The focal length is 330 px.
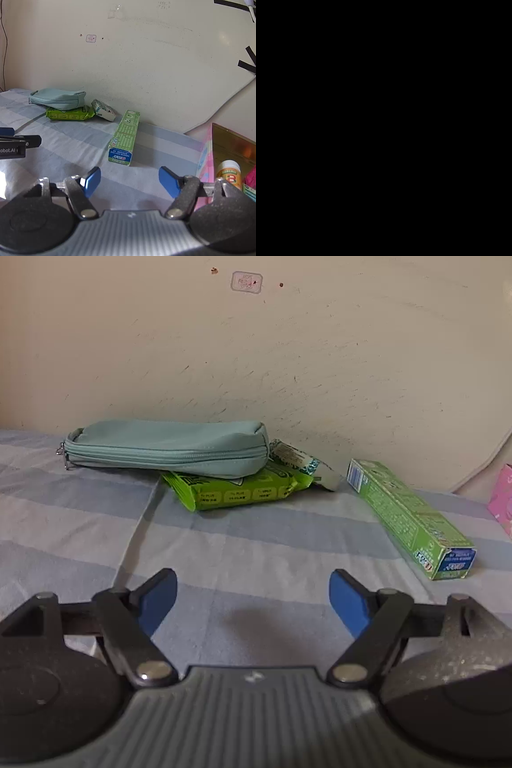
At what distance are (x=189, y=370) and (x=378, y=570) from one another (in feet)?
0.940

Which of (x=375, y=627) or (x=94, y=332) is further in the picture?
(x=94, y=332)

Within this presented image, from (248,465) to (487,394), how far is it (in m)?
0.339

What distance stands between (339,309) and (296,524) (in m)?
0.241

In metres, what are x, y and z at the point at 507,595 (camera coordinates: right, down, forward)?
(0.210, 0.072, 0.214)

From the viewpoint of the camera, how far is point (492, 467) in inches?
15.39

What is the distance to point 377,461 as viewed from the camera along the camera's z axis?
1.226ft

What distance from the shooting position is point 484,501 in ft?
1.332

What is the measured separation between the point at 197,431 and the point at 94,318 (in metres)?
0.207

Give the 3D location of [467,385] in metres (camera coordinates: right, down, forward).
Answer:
(0.269, -0.158, 0.338)

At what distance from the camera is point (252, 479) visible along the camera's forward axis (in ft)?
0.933

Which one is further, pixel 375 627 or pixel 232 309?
pixel 232 309

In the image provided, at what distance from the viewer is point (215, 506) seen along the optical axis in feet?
0.886

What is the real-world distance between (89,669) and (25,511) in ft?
0.746

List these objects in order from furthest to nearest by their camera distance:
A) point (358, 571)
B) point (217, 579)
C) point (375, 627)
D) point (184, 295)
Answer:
point (184, 295)
point (358, 571)
point (217, 579)
point (375, 627)

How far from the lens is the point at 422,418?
14.37 inches

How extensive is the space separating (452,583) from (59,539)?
0.960 feet

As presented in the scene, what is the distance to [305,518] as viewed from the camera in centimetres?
28.2

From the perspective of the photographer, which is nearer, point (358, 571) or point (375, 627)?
point (375, 627)

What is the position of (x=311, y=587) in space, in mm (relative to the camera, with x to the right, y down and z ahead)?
(35, 48, 205)

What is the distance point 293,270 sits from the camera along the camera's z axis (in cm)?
28.7

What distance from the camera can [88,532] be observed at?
21.8cm

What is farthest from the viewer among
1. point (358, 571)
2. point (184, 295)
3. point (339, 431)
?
point (339, 431)
